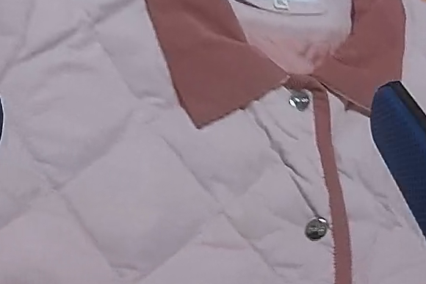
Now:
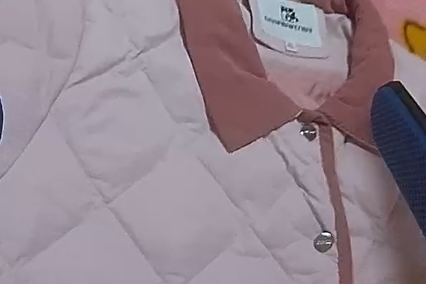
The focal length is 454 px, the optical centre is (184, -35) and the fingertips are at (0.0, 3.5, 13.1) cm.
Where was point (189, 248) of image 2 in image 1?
[149, 238]
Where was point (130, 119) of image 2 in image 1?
[83, 96]
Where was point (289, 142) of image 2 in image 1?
[272, 114]
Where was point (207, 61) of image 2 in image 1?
[171, 26]
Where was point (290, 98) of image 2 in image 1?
[275, 62]
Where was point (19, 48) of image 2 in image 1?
out of view
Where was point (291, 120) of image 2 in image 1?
[276, 88]
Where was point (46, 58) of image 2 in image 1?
out of view
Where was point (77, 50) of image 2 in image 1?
[25, 25]
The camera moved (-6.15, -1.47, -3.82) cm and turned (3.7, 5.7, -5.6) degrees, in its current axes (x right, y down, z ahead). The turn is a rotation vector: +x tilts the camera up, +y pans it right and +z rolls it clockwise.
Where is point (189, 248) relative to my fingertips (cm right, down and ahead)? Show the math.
Match in image 1: (149, 238)
Lens distortion: too large to triangulate
Depth by eye: about 25.0 cm
Right of the camera: about 0.4 cm
Down from the camera: about 18.2 cm
From the fingertips = (right, down, depth) - fingertips = (0.4, 18.2, 25.0) - (0.0, 3.5, 13.1) = (0.4, 14.7, 11.9) cm
Between the fingers? no
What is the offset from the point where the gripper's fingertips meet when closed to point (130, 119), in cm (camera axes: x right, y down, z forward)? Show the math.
Match in image 1: (83, 96)
Lens distortion: small
Corrected for the turn = (83, 96) rotated by (-3.7, -5.7, 5.6) degrees = (17, 119)
Parallax in x = 17 - 130 = -113 px
Pixels from centre = 17 - 184 = -167 px
Depth = (focal length * move right - pixels from centre * move ahead) / parallax = (454 * (-6.15) - (-167) * (-3.82)) / (-113) = (-2792.1 - 637.94) / (-113) = -3430.04 / (-113) = 30.4 cm
Right of the camera: about -3.8 cm
Down from the camera: about 10.8 cm
From the fingertips = (right, down, depth) - fingertips = (-3.8, 10.8, 30.4) - (0.0, 3.5, 13.1) = (-3.8, 7.3, 17.3) cm
Between the fingers? no
